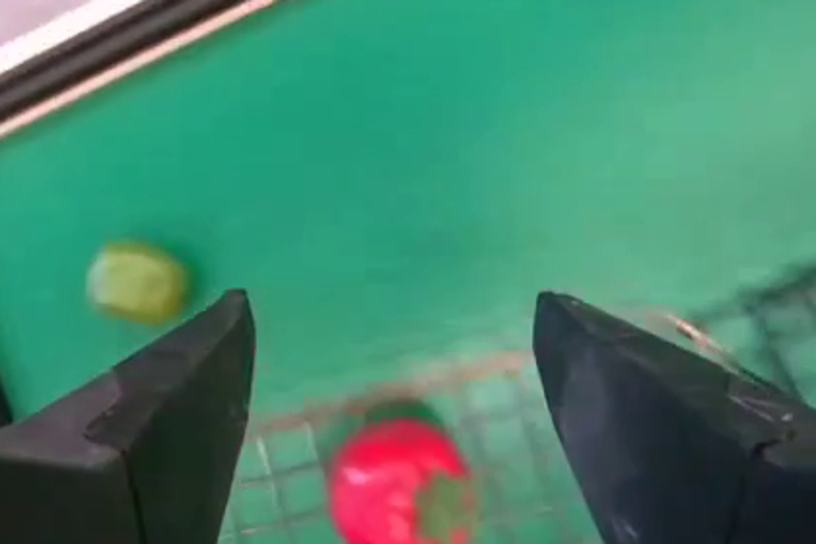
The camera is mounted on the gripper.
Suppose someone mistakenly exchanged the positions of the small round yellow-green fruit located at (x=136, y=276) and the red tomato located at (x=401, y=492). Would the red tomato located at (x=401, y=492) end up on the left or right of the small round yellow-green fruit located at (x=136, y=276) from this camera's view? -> left
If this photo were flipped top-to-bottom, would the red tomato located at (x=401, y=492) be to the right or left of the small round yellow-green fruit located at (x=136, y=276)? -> right
